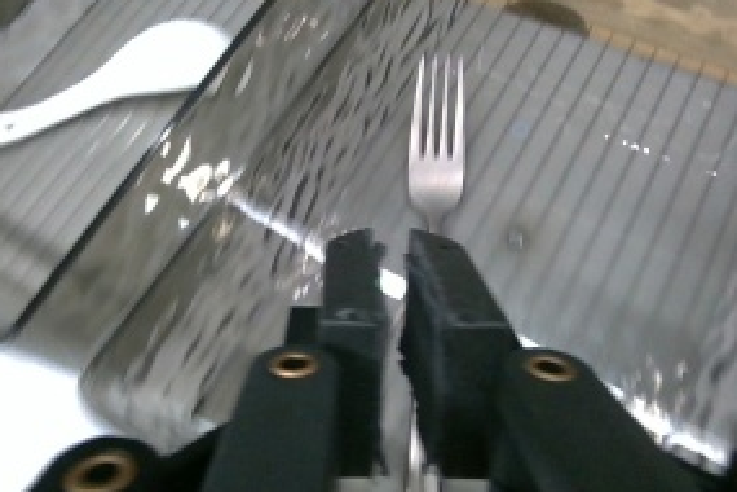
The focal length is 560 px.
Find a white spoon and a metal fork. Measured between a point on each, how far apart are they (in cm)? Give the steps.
White spoon: at (104, 81), depth ~ 27.0 cm
Metal fork: at (435, 128), depth ~ 24.7 cm
Offset in the image plane ~ 15.8 cm
Depth offset = 27.0 - 24.7 = 2.3 cm
Straight-line distance = sqrt(offset in the image plane**2 + depth offset**2) = sqrt(15.8**2 + 2.3**2) = 16.0 cm
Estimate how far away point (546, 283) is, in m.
0.216
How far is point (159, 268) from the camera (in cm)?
19.6
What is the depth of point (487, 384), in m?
0.074
